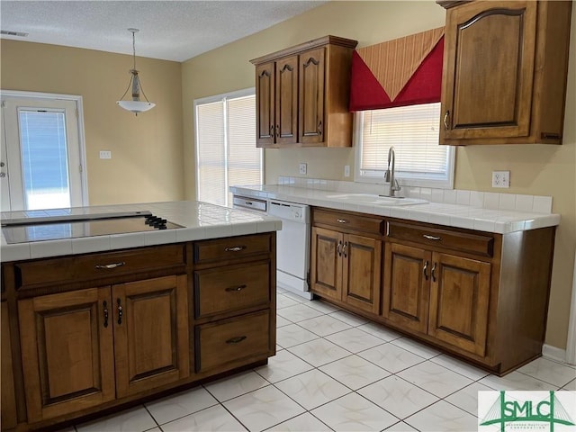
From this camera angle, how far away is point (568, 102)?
98.5 inches

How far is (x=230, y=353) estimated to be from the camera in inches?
92.1

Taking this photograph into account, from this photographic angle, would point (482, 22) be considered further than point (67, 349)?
Yes

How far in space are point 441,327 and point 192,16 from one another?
3.71 m

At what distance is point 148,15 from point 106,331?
355 cm

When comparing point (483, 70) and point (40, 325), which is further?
point (483, 70)

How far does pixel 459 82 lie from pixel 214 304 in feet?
6.39

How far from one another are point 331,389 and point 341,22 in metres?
3.08

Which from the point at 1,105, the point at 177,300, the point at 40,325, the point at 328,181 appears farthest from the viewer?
the point at 1,105

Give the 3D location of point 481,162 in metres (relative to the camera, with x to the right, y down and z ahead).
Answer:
(1.29, -0.36, 2.95)

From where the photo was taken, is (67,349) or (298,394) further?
(298,394)

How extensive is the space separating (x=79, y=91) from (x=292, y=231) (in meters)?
3.88

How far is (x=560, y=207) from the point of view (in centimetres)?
258

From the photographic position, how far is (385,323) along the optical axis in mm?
3033

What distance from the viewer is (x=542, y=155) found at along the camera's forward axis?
2635 mm

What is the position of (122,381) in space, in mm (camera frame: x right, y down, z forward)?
(-754, 754, 2008)

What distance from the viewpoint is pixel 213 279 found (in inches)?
87.7

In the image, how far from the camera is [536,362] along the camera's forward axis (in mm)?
2645

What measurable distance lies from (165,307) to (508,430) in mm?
1681

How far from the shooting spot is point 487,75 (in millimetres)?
2525

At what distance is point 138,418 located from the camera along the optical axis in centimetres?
206

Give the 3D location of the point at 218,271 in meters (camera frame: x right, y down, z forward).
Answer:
(-0.35, 0.28, 2.23)

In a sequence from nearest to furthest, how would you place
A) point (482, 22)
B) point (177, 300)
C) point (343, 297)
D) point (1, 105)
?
point (177, 300) < point (482, 22) < point (343, 297) < point (1, 105)
